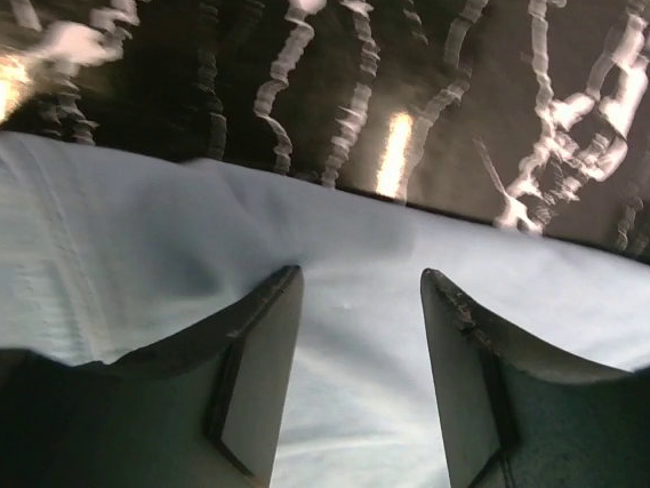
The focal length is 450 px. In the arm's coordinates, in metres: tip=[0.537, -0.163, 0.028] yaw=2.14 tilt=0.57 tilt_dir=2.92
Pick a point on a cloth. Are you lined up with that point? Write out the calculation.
Cloth: at (125, 247)
Spot straight below the gripper: (350, 266)
Error right in the image ≈ -0.066 m
Error up in the image ≈ 0.021 m
Image right, in the arm's axes = (cos(yaw), sin(yaw)) = (cos(2.14), sin(2.14)) = (-0.539, 0.842)
Image up, in the arm's axes = (-sin(yaw), cos(yaw)) = (-0.842, -0.539)
Move = error right × image right + error up × image up = -0.066 × (-0.539, 0.842) + 0.021 × (-0.842, -0.539) = (0.018, -0.067) m
New position = tip + move = (0.537, -0.163) + (0.018, -0.067) = (0.555, -0.230) m
Distance to move = √(0.018² + (-0.067)²) = 0.069 m
Lined up (within 0.02 m)? 0.069 ≥ 0.02, so no
